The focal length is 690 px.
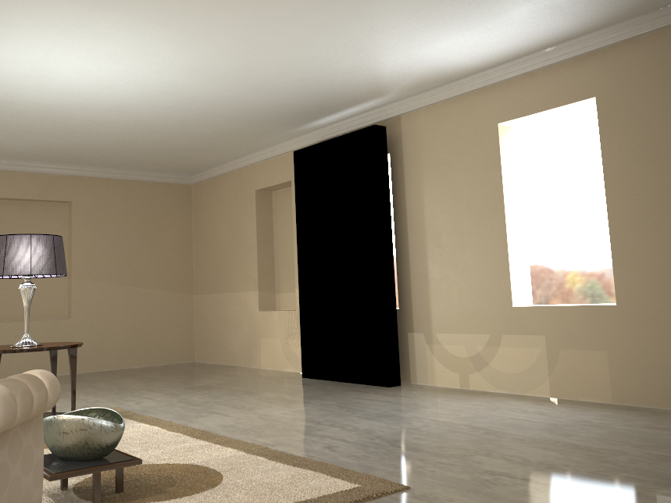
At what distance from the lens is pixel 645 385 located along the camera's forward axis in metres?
4.26

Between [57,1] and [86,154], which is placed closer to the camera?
[57,1]

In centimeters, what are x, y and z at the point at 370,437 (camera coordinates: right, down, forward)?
(18, 96, 367)

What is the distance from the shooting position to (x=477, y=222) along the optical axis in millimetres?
5236

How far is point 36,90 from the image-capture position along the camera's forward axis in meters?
5.10

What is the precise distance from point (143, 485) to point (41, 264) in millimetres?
1896

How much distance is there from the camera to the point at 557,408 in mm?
4356

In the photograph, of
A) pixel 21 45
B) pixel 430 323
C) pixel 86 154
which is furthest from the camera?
pixel 86 154

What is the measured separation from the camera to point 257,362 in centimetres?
759

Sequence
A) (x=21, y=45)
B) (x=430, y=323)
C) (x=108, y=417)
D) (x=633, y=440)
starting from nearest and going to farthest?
(x=108, y=417) → (x=633, y=440) → (x=21, y=45) → (x=430, y=323)

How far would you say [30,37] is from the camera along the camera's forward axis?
4072mm

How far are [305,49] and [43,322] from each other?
4.79 m

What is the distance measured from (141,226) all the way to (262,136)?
236cm

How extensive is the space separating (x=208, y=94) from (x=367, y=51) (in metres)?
1.46

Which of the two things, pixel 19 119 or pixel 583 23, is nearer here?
pixel 583 23

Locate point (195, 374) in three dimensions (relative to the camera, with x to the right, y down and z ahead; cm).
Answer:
(-144, 126, 718)

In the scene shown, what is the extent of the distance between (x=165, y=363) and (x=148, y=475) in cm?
559

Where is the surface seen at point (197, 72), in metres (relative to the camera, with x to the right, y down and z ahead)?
(-0.99, -1.28, 4.85)

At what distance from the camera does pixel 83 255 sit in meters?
7.89

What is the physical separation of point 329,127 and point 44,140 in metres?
2.80

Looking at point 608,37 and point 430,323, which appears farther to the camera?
point 430,323

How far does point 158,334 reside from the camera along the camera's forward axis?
27.6 ft

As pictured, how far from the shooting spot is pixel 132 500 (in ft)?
8.59
